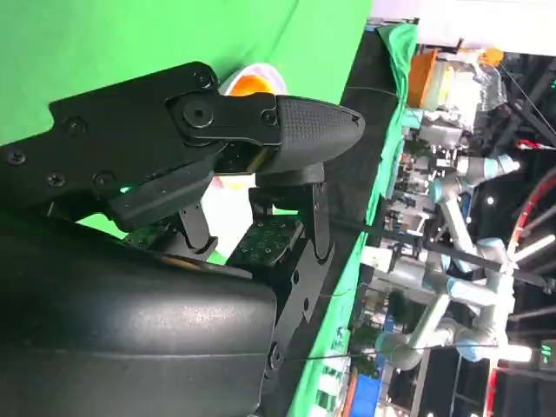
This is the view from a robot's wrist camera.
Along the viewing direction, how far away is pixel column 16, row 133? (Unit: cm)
Approximately 17.4 centimetres

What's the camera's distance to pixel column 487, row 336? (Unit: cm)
Approximately 118.9 centimetres

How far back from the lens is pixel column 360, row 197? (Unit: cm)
Approximately 107.4 centimetres

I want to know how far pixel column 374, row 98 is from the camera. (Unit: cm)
Approximately 113.4 centimetres

